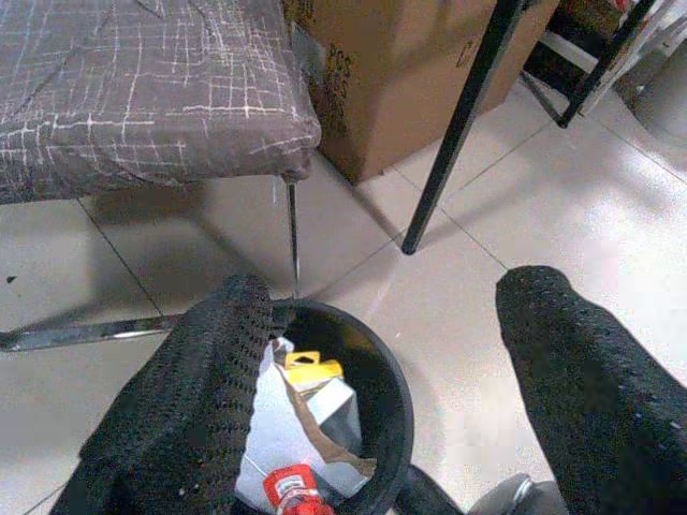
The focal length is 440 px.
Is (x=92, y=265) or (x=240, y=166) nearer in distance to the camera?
(x=240, y=166)

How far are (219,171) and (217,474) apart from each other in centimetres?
34.5

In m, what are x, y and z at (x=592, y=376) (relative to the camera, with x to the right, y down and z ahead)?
(0.037, 0.018, 0.067)

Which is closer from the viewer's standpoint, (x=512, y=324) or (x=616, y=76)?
(x=512, y=324)

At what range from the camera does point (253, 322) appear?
93 millimetres

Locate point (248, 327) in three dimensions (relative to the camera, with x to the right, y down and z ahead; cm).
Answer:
(-2.0, 1.4, 8.8)

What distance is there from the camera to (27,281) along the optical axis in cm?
69.3

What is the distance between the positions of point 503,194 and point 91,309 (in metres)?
0.784

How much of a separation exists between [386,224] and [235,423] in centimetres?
77.0

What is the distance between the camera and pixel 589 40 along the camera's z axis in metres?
1.001

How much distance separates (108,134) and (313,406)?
13.15 inches

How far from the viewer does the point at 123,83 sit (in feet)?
1.221

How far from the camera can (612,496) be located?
0.211 feet

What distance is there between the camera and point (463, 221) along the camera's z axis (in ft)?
2.825

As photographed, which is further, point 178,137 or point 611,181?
point 611,181

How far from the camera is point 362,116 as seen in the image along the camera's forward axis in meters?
0.742

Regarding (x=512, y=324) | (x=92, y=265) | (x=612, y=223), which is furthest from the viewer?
(x=612, y=223)

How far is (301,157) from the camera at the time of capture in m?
0.394

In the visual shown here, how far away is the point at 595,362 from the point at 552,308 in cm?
1.5

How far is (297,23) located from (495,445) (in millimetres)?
747

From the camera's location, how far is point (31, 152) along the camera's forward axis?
340 mm

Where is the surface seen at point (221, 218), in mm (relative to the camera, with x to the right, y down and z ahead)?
(-228, -72, 796)

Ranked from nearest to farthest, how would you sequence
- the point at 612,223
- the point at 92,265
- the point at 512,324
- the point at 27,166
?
1. the point at 512,324
2. the point at 27,166
3. the point at 92,265
4. the point at 612,223
